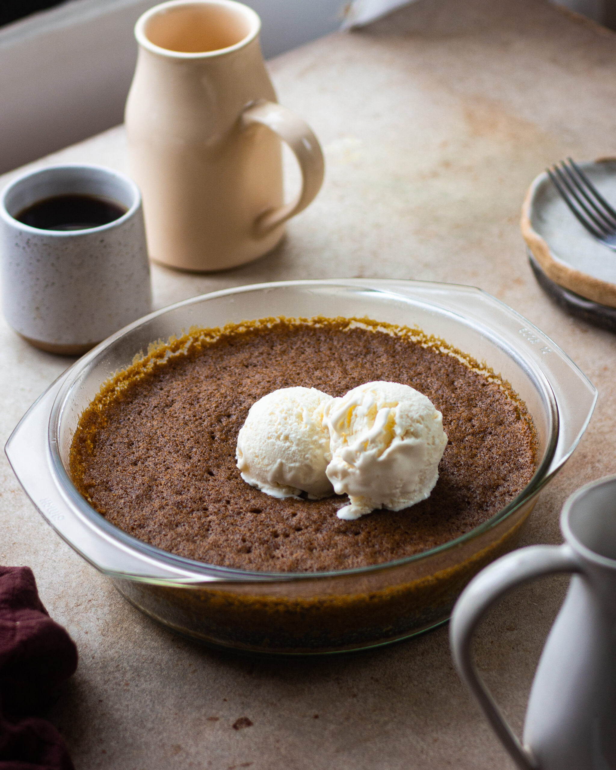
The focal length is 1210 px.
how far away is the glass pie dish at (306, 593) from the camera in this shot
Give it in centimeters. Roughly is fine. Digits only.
52

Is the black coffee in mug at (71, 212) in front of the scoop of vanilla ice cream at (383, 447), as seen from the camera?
Nope

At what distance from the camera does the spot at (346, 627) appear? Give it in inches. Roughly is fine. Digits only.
21

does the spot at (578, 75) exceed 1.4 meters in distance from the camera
Nope

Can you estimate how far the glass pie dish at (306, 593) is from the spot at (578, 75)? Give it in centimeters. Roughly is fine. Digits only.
63

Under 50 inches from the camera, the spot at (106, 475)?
Yep

